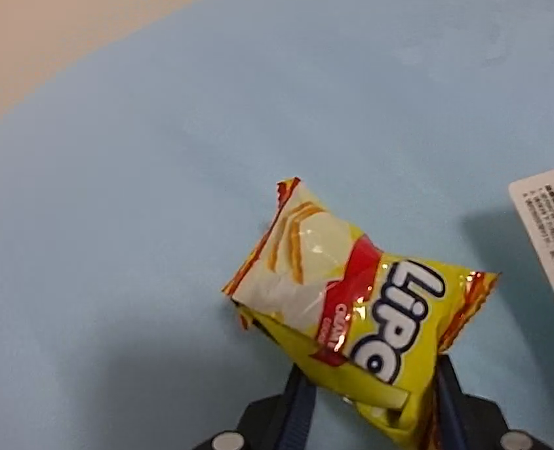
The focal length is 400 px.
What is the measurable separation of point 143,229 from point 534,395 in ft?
0.610

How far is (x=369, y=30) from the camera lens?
0.937 ft

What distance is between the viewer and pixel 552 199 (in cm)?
12.2

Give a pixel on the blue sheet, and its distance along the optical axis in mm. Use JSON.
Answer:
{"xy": [107, 268], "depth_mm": 178}

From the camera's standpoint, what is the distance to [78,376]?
5.84 inches

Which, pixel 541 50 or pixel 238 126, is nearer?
pixel 238 126

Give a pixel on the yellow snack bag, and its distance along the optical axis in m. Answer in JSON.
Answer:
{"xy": [354, 311], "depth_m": 0.108}

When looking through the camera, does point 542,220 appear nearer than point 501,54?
Yes

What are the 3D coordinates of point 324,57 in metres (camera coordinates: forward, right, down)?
(0.263, 0.028, -0.117)

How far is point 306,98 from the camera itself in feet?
0.768

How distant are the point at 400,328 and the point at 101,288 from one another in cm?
13.4

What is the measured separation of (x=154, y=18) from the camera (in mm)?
374

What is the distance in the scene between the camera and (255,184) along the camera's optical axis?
196 millimetres

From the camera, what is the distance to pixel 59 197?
0.699ft

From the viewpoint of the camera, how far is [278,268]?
4.86 inches

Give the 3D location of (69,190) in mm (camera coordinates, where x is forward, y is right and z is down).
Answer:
(215, -124, -23)

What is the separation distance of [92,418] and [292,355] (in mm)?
94

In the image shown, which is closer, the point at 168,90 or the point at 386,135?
the point at 386,135

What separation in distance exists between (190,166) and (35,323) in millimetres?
113
